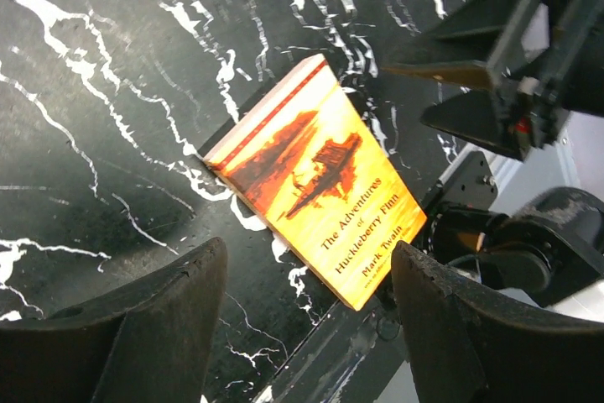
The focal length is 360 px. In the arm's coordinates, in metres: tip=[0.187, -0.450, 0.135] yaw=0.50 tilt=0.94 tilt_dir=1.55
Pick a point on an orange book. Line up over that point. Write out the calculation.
Orange book: at (300, 161)
Where the gripper would land: (211, 216)
Gap right in the image ~ 0.056 m
Gap up in the image ~ 0.036 m
Image right, in the arm's axes = (cos(yaw), sin(yaw)) = (cos(0.50), sin(0.50)) = (0.878, 0.479)
Image up, in the arm's axes = (-sin(yaw), cos(yaw)) = (-0.479, 0.878)
Move = gap right * image right + gap up * image up = 0.056 * (0.878, 0.479) + 0.036 * (-0.479, 0.878) = (0.032, 0.058) m
Target = tip + move = (0.187, -0.450) + (0.032, 0.058) = (0.219, -0.392) m
Length of the move = sqrt(0.032**2 + 0.058**2) = 0.066 m
Lined up to begin with (within 0.02 m)? 0.066 >= 0.02, so no
